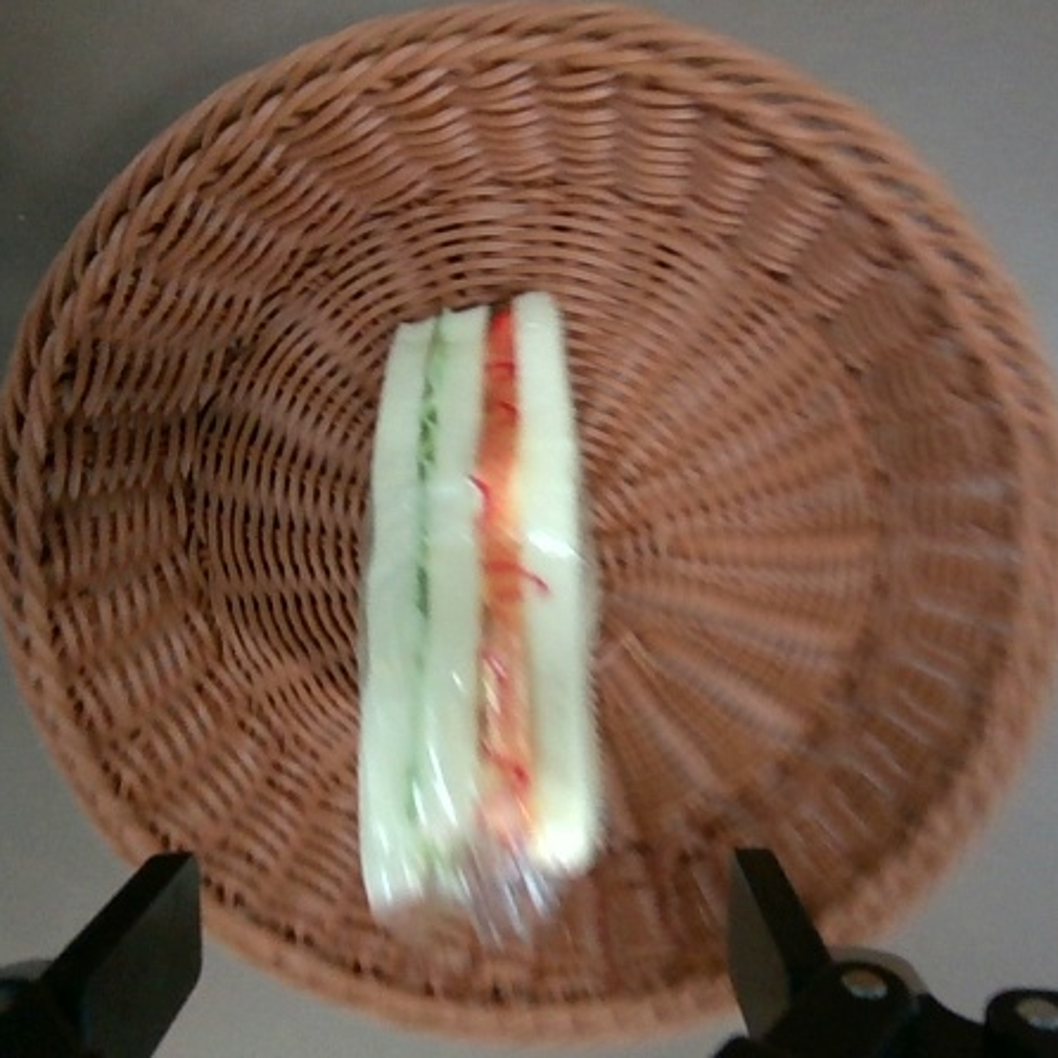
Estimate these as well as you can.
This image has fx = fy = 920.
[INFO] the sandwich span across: 5 cm.
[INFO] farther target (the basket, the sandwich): The basket.
